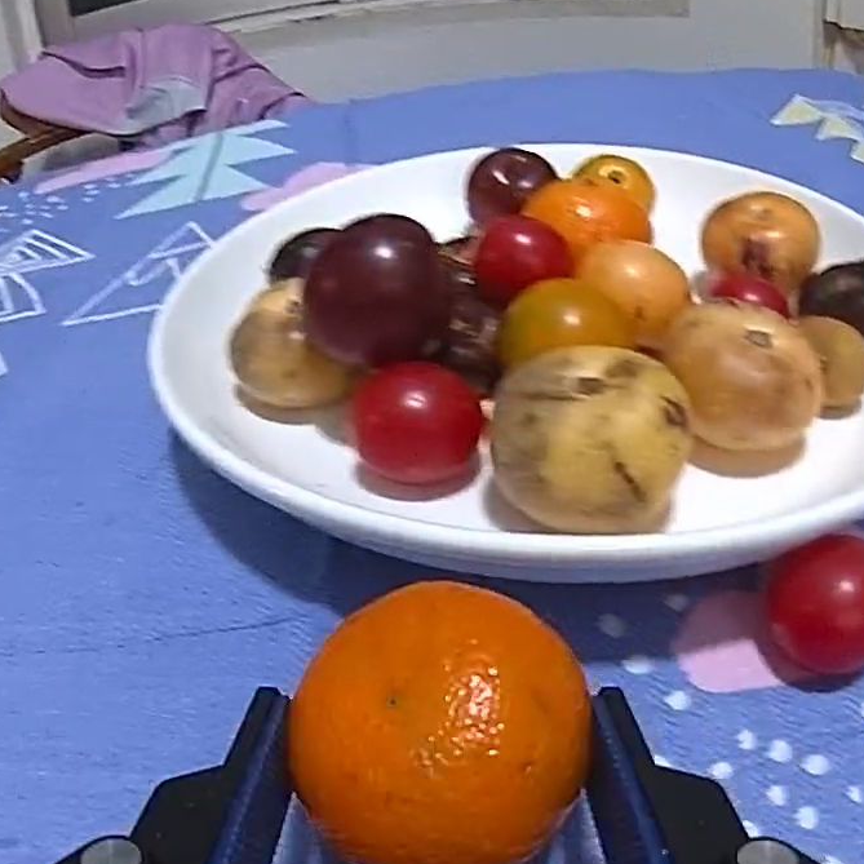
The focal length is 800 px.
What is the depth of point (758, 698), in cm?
16.1
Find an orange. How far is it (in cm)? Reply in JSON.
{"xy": [444, 709], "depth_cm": 10.2}
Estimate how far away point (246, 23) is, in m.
1.154
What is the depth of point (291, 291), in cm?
22.7
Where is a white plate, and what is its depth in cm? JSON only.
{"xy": [753, 528], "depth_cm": 14.3}
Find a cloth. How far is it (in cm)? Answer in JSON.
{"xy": [150, 85], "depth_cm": 88.8}
